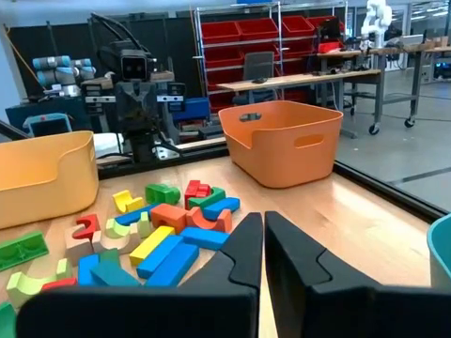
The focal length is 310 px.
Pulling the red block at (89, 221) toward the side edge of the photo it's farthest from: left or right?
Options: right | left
right

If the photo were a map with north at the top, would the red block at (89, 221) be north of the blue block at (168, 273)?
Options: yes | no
yes

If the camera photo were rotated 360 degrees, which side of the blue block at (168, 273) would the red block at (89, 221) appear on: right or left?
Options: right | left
left

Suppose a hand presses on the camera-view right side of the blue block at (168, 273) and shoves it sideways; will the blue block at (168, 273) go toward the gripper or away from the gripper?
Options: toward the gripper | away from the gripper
away from the gripper

